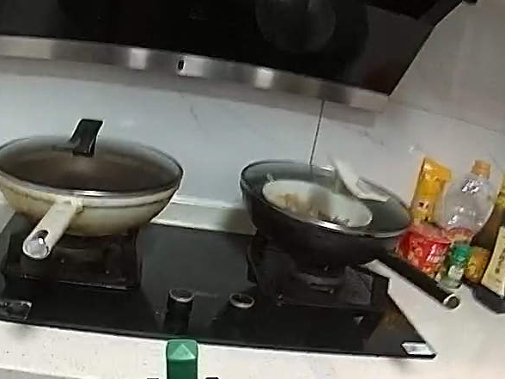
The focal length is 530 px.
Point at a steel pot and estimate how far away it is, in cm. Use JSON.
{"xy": [82, 184], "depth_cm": 77.9}
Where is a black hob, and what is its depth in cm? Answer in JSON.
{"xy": [168, 296], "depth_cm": 78.3}
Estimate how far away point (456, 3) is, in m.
0.76
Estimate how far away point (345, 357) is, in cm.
76.6
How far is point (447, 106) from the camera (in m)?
1.11
